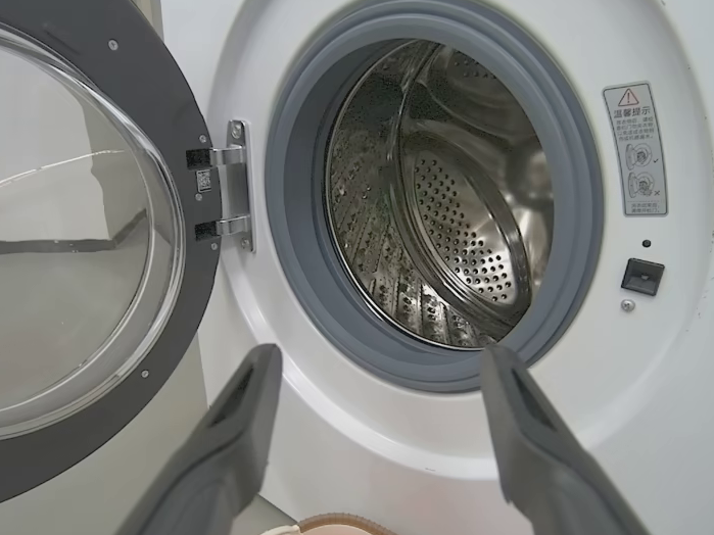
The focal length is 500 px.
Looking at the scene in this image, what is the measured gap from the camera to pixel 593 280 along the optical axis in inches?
14.37

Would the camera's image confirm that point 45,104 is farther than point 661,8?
Yes

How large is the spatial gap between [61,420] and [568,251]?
467 mm

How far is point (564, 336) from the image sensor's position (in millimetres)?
388

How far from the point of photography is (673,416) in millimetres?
327

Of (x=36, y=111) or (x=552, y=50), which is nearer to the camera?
(x=552, y=50)

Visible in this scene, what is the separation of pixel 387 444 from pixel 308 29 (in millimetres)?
414

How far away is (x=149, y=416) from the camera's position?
918mm

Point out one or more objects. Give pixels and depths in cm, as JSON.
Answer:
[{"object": "basket", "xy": [367, 529], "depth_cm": 52.8}]

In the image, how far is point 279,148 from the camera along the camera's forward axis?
20.86 inches

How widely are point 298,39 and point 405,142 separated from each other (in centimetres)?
41.0

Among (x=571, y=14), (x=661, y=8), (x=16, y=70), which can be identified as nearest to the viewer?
(x=661, y=8)

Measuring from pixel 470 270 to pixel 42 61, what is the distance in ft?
2.10

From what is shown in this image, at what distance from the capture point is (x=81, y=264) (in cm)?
47.4

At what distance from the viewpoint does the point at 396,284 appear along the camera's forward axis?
81.3cm

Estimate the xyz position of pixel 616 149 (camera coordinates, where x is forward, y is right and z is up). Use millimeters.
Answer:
(335, 170, 77)

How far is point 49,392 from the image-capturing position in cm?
45.9

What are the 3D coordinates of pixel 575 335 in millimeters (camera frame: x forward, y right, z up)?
(380, 168, -53)
